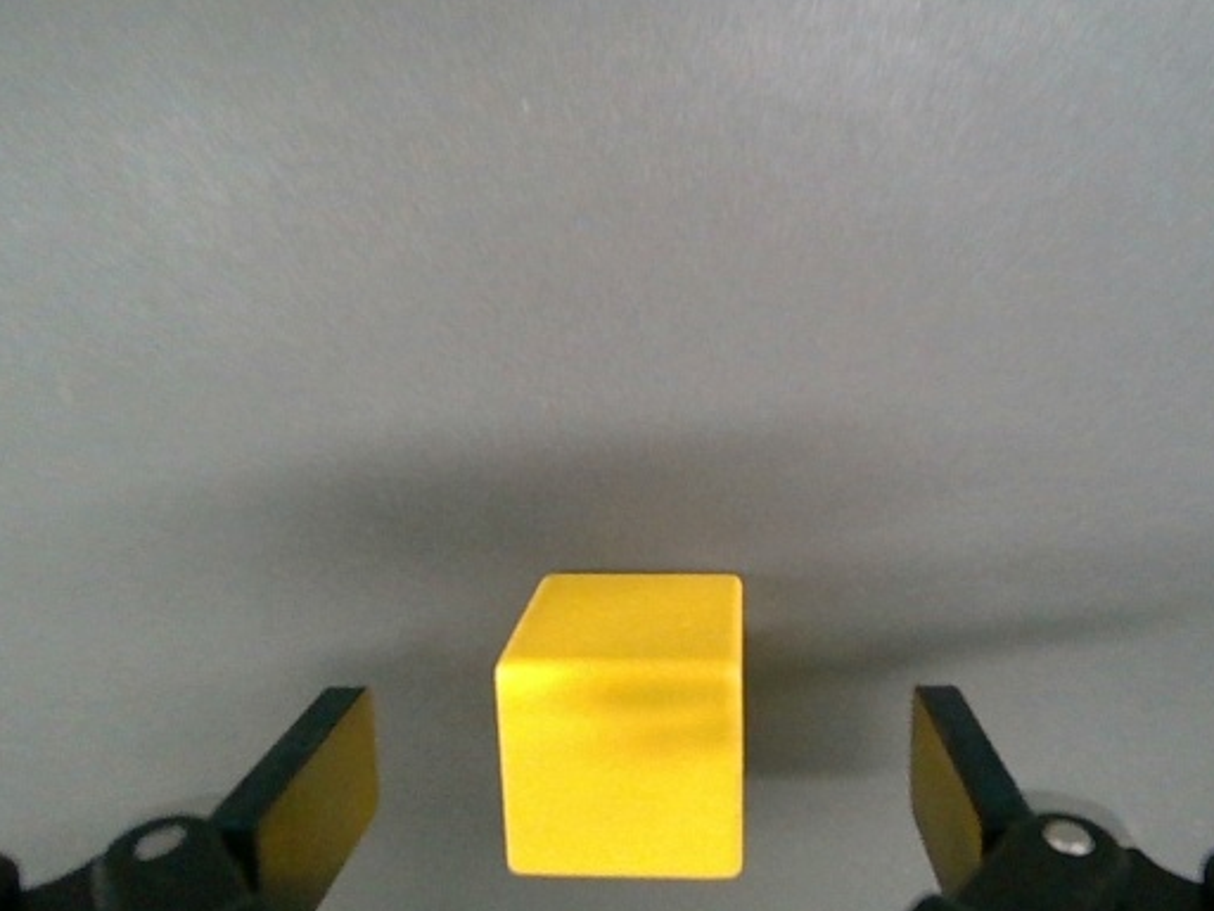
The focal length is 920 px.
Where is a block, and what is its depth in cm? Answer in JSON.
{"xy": [617, 677], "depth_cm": 17.5}
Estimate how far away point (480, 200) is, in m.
0.217
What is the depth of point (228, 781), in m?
0.244
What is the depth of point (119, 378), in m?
0.228
